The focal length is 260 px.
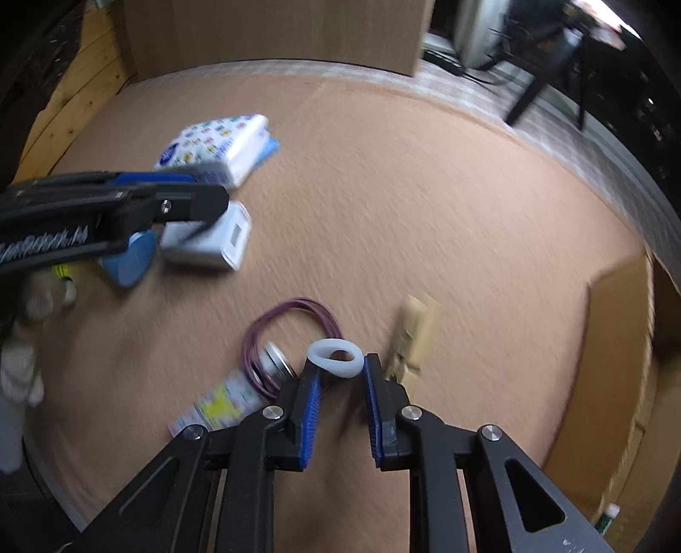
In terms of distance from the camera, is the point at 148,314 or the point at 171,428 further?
the point at 148,314

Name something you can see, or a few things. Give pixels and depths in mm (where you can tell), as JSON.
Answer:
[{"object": "wooden clothespin", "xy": [415, 340], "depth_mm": 128}, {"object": "small bottle", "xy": [230, 400], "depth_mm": 113}, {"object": "bench", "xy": [426, 192], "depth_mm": 155}, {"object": "open cardboard box", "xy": [617, 362]}]

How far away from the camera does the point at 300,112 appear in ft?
0.61

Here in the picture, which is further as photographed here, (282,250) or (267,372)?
(282,250)

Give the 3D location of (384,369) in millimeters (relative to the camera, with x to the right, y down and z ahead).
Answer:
(21, 37, 126)

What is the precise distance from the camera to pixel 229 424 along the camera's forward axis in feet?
0.36

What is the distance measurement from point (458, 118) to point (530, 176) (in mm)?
83

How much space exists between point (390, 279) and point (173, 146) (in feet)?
0.58

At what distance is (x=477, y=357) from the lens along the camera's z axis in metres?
0.12

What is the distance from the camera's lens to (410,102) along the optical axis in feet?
0.61

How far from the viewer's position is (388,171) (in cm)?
16.1

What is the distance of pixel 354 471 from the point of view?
0.11 m

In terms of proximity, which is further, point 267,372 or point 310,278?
point 310,278

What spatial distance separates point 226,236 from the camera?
128 mm

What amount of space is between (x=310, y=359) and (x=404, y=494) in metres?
0.09

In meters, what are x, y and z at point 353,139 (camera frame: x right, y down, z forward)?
(0.009, -0.116, 0.171)

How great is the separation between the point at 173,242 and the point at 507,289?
0.20 meters

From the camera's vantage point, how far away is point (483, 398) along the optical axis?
118 mm
